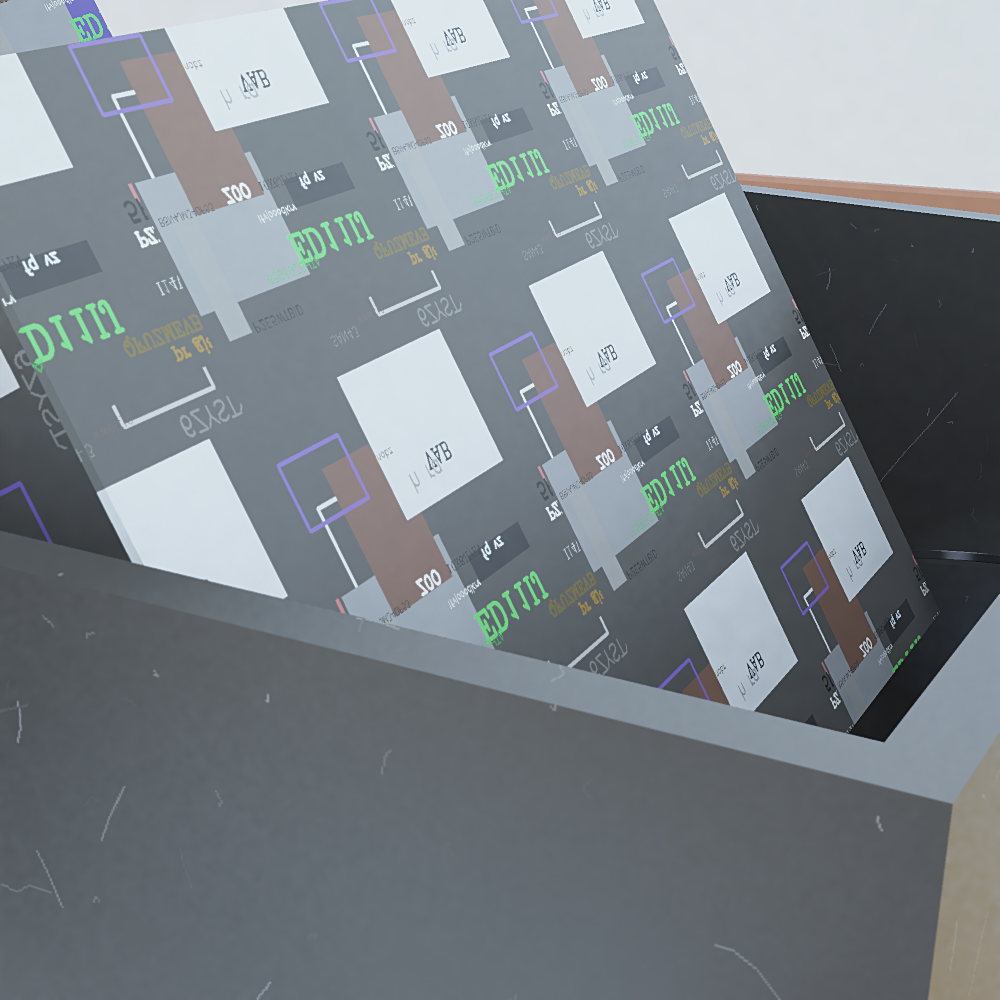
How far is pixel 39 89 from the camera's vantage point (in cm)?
25.6

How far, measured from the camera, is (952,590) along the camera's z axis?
1.551ft

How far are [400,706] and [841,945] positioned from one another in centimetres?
4.9

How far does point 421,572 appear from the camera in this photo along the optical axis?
11.29 inches

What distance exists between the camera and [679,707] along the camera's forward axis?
0.609ft

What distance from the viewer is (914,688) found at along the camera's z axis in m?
0.48

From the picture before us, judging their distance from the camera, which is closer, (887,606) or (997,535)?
(887,606)

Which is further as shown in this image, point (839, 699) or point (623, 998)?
point (839, 699)

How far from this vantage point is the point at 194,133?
0.28 m

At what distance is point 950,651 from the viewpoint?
47.7 centimetres

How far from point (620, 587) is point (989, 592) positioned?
6.69 inches

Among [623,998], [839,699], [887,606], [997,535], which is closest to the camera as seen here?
[623,998]

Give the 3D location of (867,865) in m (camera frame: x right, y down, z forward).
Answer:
(0.033, 0.033, 0.174)

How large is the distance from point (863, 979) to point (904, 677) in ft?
1.03

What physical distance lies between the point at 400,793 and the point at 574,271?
17.4 centimetres

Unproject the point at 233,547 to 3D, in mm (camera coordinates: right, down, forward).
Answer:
(-35, 6, 256)

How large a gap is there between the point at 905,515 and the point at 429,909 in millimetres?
297

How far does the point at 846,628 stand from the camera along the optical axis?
1.294 feet

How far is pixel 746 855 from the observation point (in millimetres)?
180

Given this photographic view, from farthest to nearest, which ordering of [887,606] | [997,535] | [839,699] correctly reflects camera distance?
[997,535] → [887,606] → [839,699]

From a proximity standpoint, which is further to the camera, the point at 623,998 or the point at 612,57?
the point at 612,57

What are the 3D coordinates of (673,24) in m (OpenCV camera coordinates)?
(0.333, -0.912, 3.717)

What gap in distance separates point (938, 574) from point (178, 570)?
271 millimetres
